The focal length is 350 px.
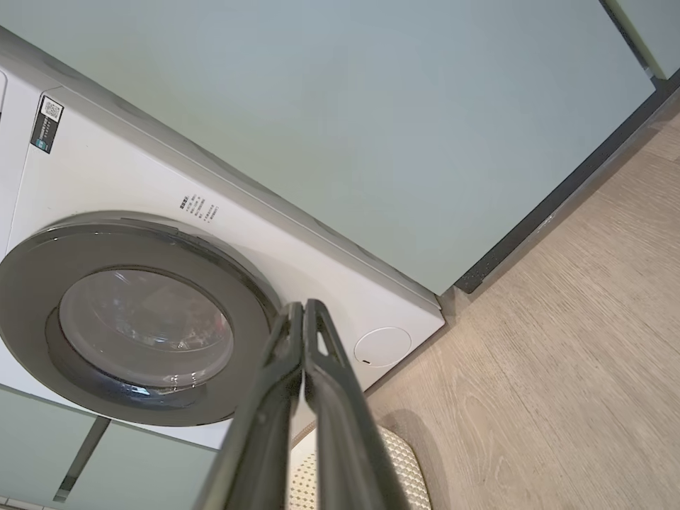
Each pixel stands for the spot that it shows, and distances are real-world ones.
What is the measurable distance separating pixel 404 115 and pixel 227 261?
0.308 m

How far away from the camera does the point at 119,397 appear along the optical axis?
635 millimetres

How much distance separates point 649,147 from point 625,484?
47.4 cm

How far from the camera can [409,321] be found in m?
0.652

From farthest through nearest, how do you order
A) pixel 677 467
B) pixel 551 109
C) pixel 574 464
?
pixel 551 109 → pixel 574 464 → pixel 677 467

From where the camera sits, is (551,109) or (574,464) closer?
(574,464)

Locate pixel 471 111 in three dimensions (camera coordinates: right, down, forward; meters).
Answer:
(0.171, -0.188, 0.469)

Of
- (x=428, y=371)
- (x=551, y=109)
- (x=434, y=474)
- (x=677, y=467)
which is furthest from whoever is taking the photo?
(x=428, y=371)

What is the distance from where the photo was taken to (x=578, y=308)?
0.527 m

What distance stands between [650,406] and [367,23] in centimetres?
53.5

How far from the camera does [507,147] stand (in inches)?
19.87

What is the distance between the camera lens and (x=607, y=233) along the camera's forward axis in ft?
1.798

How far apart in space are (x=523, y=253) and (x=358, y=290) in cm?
30.4

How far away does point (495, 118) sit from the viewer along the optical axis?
1.574 feet

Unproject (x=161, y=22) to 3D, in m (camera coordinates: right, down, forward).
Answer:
(-0.195, -0.257, 0.354)

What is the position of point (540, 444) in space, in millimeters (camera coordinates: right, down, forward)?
(263, 249, 476)

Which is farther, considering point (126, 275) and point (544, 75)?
point (126, 275)

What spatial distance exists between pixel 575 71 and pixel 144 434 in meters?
1.039

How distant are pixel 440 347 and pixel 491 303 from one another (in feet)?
0.413

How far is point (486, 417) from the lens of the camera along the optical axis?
1.807 feet

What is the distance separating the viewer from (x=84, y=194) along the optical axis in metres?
0.427

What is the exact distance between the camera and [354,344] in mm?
667

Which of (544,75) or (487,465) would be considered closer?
(544,75)
